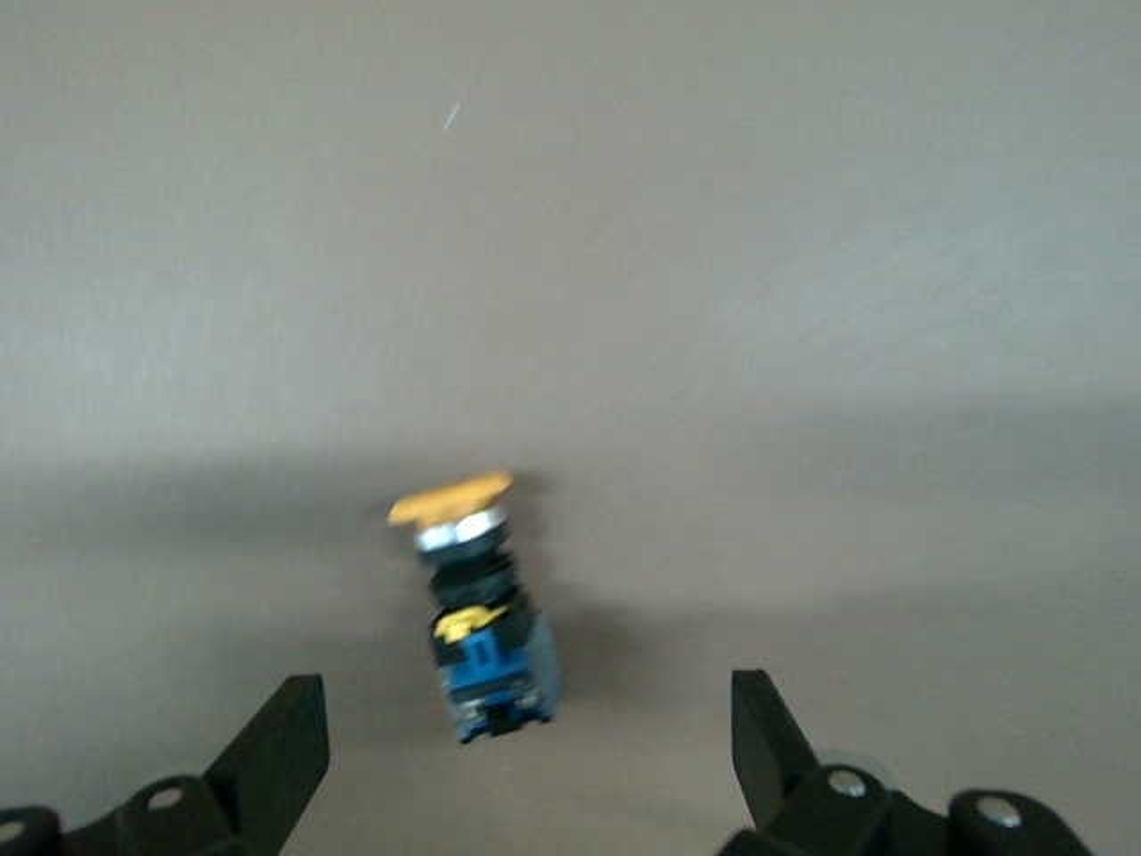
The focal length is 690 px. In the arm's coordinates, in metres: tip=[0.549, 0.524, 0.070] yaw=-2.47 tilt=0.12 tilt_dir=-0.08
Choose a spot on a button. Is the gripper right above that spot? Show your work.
Button: pixel (475, 610)
Where the gripper would land: (559, 596)
Error right in the picture ≈ -0.023 m
Error up in the picture ≈ 0.003 m
Picture right, in the arm's axes = (cos(yaw), sin(yaw)) = (cos(-2.47), sin(-2.47)) = (-0.783, -0.622)
Picture up, in the arm's axes = (-sin(yaw), cos(yaw)) = (0.622, -0.783)
Move = error right × picture right + error up × picture up = -0.023 × (-0.783, -0.622) + 0.003 × (0.622, -0.783) = (0.020, 0.012) m
Goal = tip + move = (0.549, 0.524) + (0.020, 0.012) = (0.569, 0.536) m
Length of the move = √(0.020² + 0.012²) = 0.023 m
Lined up (within 0.02 m)? 0.023 ≥ 0.02, so no
